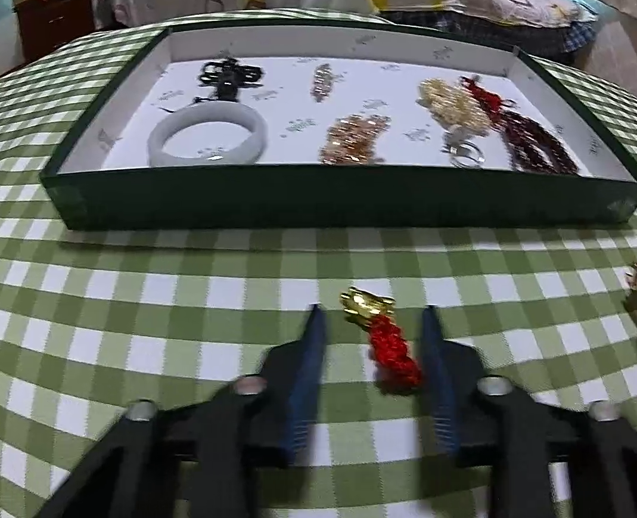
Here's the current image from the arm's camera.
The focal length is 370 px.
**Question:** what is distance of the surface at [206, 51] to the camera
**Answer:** Somewhere near 0.275 meters.

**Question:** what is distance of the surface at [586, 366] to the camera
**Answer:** Somewhere near 0.119 meters.

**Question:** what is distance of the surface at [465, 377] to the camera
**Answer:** Somewhere near 0.083 meters.

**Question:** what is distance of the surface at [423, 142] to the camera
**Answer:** Somewhere near 0.208 meters.

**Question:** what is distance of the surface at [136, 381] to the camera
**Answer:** Somewhere near 0.115 meters.

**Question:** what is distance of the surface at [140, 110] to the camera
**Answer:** Somewhere near 0.223 meters.

